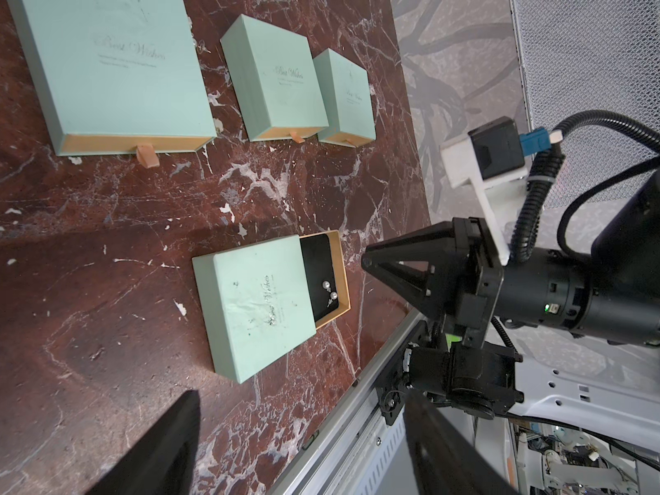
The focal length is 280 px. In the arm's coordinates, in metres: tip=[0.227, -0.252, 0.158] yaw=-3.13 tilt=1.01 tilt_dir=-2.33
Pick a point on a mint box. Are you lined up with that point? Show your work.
Mint box: at (252, 286)
Where the gripper would land if lowered straight down: (147, 354)
Offset right in the image ≈ 0.060 m
Offset up in the image ≈ 0.044 m
Image right, in the arm's axes = (cos(yaw), sin(yaw)) = (cos(-3.13), sin(-3.13)) = (-1.000, -0.012)
Image up, in the arm's axes = (-sin(yaw), cos(yaw)) = (0.012, -1.000)
Move = offset right × image right + offset up × image up = 0.060 × (-1.000, -0.012) + 0.044 × (0.012, -1.000) = (-0.059, -0.045) m
New position = tip + move = (0.227, -0.252) + (-0.059, -0.045) = (0.168, -0.297) m
Distance to move = √((-0.059)² + (-0.045)²) = 0.074 m
Lined up (within 0.02 m)? 0.074 ≥ 0.02, so no
